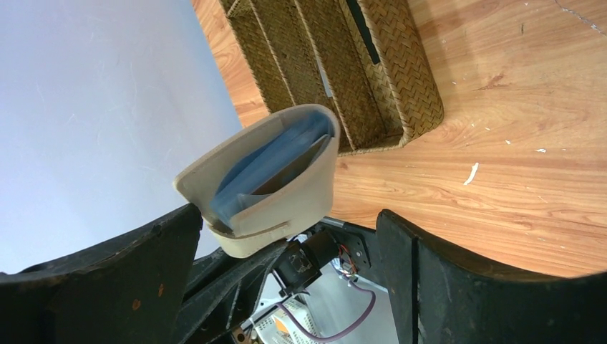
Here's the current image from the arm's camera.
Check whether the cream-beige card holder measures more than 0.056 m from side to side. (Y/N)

Y

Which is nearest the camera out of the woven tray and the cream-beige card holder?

the cream-beige card holder

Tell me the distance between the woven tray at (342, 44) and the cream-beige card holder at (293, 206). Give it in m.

0.279 m

